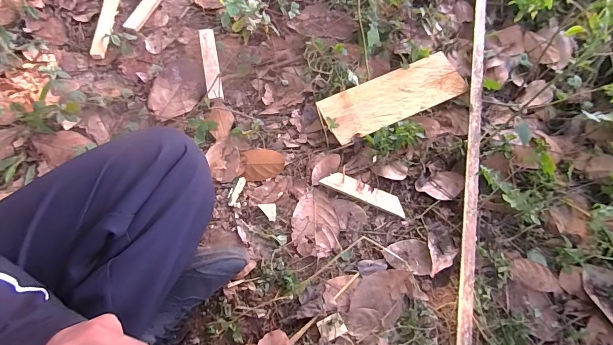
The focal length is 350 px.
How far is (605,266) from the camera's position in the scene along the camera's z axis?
0.569m

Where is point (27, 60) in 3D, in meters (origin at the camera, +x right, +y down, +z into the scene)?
(-0.590, -0.236, 0.739)

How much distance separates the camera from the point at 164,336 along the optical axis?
0.483 metres

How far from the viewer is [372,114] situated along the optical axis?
70.2 centimetres

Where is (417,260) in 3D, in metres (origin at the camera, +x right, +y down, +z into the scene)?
(0.183, 0.145, 0.573)

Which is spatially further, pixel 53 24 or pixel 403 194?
pixel 53 24

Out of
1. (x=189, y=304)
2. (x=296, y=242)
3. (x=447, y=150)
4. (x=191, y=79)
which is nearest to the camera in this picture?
(x=189, y=304)

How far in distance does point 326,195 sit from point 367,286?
0.177 meters

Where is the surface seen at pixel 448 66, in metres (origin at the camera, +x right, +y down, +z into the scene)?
(0.307, -0.229, 0.752)

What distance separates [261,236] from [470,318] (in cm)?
35.0

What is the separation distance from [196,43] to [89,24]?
25.5 cm

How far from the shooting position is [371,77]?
739mm

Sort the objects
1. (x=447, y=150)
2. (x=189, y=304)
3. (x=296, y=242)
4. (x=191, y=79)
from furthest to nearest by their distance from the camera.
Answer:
(x=191, y=79)
(x=447, y=150)
(x=296, y=242)
(x=189, y=304)

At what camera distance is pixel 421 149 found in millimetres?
664

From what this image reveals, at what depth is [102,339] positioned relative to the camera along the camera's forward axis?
0.970 feet

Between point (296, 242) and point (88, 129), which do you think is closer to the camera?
point (296, 242)

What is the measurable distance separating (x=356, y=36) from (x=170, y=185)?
1.923 feet

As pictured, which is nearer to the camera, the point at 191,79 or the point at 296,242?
the point at 296,242

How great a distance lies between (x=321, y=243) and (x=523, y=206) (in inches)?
14.00

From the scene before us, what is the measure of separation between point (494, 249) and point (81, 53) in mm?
908

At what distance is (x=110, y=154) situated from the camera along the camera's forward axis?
42.2 cm

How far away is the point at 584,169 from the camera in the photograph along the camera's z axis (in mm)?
674

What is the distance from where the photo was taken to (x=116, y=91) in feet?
2.383
